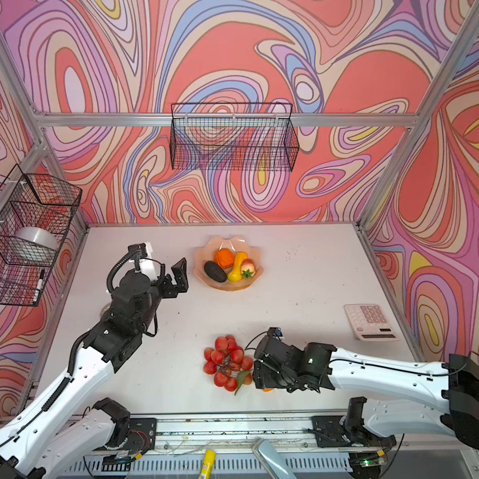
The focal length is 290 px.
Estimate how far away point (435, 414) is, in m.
0.502
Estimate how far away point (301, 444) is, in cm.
74.3
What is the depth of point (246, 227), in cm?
126.5
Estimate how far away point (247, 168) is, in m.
1.101
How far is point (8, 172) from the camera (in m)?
0.773
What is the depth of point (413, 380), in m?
0.464
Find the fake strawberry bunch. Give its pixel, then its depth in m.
(230, 366), 0.828 m
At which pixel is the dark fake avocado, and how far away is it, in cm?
(217, 272), 103.0 cm
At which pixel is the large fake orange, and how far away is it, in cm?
(224, 257), 105.1 cm
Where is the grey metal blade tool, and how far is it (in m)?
(264, 449), 0.683 m
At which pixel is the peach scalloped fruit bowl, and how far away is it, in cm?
(202, 254), 109.4 cm
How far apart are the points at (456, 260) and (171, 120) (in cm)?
89.9
